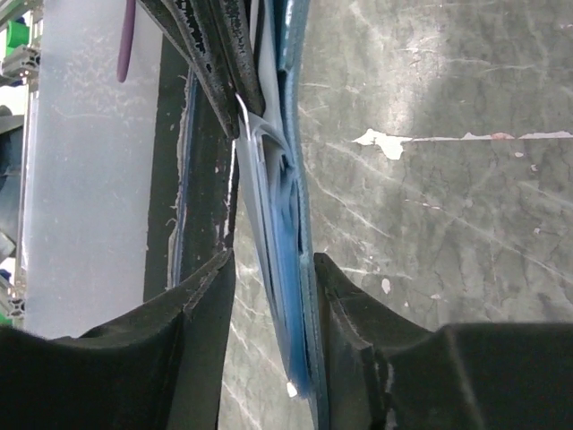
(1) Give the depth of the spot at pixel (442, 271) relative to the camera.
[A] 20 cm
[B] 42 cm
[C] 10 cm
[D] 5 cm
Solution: [A]
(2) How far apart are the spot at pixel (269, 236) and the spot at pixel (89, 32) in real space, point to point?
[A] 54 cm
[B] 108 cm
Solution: [A]
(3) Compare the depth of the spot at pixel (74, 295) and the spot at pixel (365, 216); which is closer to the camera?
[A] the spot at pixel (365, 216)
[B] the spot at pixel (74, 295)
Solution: [A]
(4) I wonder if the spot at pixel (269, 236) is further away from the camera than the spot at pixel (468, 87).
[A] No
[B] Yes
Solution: [A]
